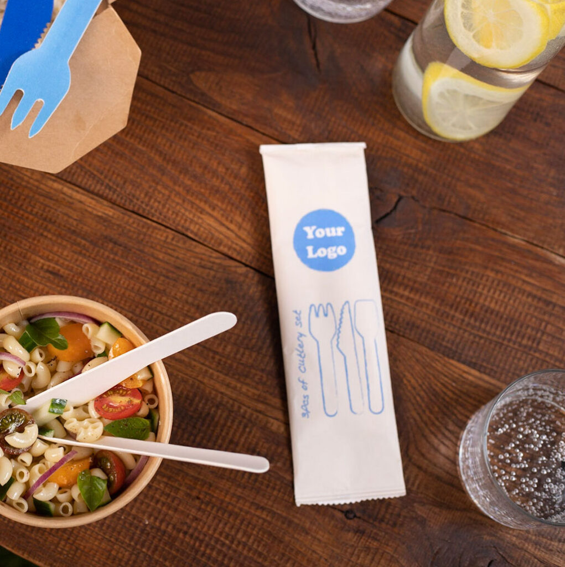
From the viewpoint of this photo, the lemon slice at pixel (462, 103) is 52.9 centimetres away.
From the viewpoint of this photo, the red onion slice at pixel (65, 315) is 47.1 centimetres away.
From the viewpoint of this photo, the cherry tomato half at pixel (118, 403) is 46.3 centimetres away.
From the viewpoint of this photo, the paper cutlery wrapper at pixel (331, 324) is 54.2 centimetres away.
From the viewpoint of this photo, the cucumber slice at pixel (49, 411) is 45.4 centimetres away.
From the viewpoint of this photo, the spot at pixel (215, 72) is 55.9 centimetres away.
